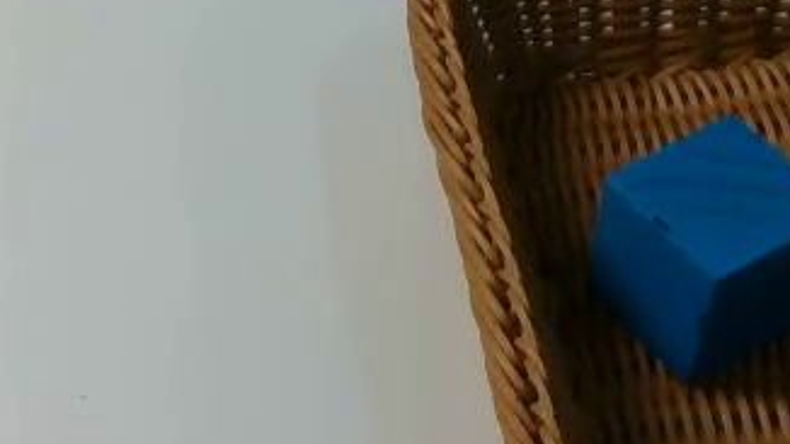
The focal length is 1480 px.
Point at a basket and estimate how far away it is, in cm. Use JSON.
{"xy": [500, 314], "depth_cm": 42.4}
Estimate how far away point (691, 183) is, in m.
0.45
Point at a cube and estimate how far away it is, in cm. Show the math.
Position in the image: (718, 246)
Edge pixels: (664, 146), (774, 341)
Span in pixels = √((774 − 664)² + (341 − 146)²) = 224 px
Real span ≈ 7.0 cm
Depth = focal length × real span / span in pixels = 1480 × 7.0 / 224 = 46.2 cm
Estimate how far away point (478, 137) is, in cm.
47.0
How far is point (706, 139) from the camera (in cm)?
46.2
